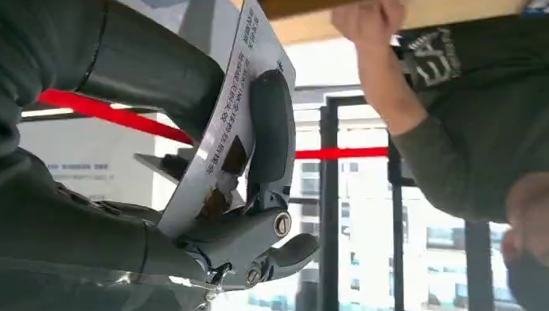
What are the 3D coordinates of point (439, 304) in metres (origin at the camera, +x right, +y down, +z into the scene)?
(1.437, 1.299, 3.079)

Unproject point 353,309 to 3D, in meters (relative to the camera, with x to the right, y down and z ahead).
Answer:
(0.731, 1.433, 3.250)

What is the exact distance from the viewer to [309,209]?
3502 mm

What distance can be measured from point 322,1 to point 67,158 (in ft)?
11.72

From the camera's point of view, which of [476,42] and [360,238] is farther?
[360,238]

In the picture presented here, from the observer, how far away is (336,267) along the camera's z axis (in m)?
3.28

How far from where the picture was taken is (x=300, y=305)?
11.356 ft

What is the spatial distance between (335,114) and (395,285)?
1696 mm

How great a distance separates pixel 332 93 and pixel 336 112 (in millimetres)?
213

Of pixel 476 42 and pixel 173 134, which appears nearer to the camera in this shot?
pixel 476 42

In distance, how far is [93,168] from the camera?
121.64 inches

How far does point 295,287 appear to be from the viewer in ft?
11.50

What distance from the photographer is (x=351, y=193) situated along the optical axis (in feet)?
11.24

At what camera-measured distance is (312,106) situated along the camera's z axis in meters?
3.46

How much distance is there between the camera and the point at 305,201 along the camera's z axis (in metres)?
3.52

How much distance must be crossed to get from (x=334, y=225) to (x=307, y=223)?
30.6 centimetres

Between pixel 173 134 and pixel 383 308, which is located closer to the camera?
pixel 173 134
